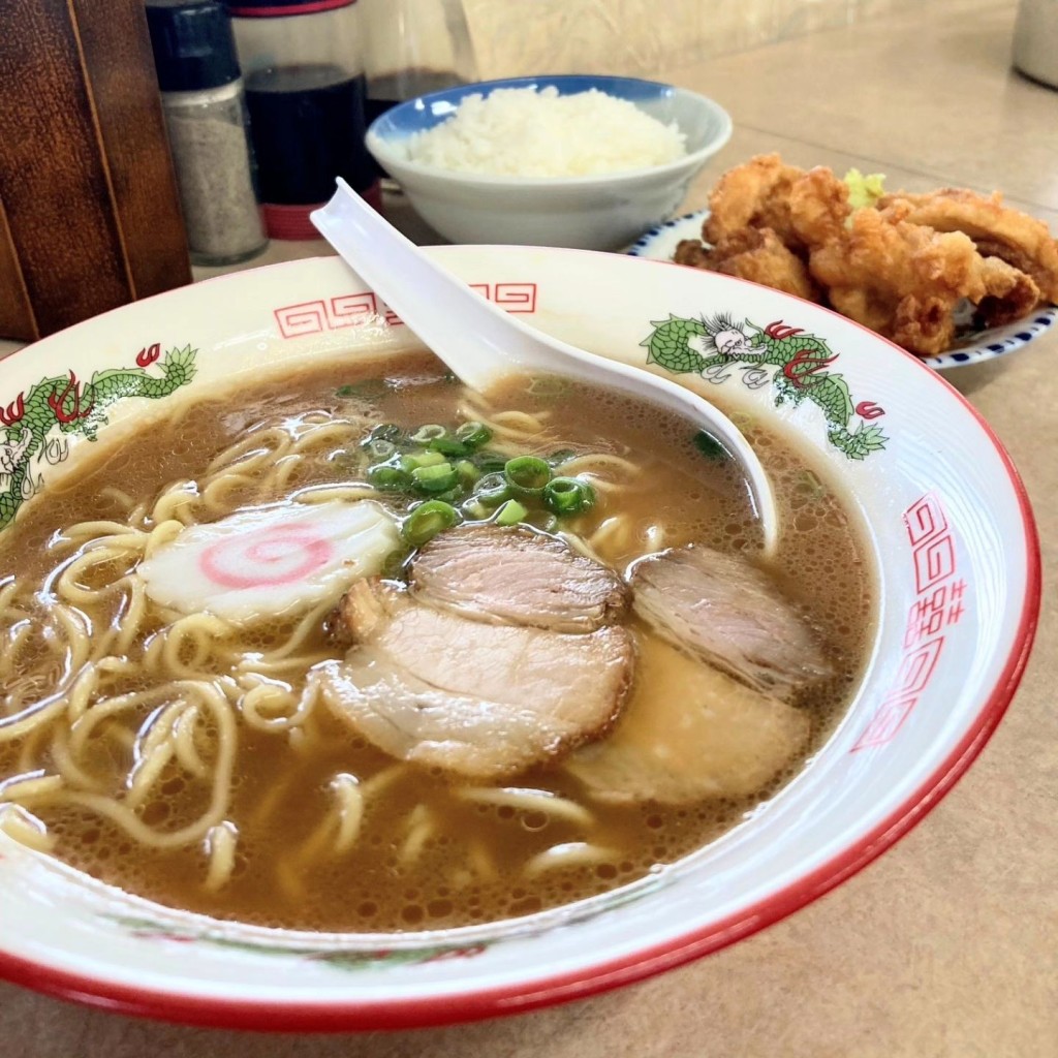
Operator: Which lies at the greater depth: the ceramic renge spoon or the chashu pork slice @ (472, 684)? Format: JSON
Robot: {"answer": "ceramic renge spoon"}
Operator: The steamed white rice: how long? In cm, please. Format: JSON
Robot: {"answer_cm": 9.6}
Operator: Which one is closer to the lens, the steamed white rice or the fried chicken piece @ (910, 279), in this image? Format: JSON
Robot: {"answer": "fried chicken piece"}
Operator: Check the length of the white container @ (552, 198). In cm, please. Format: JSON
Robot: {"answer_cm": 11.2}
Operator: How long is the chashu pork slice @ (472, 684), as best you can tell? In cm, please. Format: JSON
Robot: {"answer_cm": 6.9}
